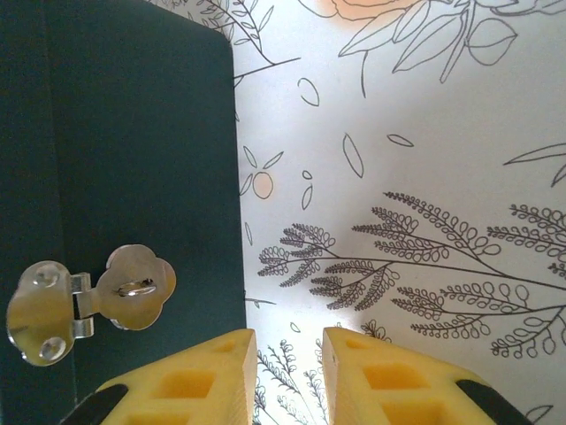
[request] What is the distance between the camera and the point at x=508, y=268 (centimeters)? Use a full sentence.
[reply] Along the camera's viewing axis, the point at x=508, y=268 is 7.6 centimeters out.
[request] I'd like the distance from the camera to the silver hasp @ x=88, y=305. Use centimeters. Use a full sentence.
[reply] The z-distance from the camera to the silver hasp @ x=88, y=305 is 8.2 centimeters.
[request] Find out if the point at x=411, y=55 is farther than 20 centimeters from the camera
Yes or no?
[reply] no
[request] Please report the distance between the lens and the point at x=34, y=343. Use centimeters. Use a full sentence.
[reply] The estimated depth of the point at x=34, y=343 from the camera is 7.4 centimeters.
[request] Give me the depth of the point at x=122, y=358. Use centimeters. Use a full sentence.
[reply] The depth of the point at x=122, y=358 is 9.2 centimeters.
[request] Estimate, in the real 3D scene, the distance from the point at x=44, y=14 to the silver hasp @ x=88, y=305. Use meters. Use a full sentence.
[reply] The vector from the point at x=44, y=14 to the silver hasp @ x=88, y=305 has a length of 0.068 meters.
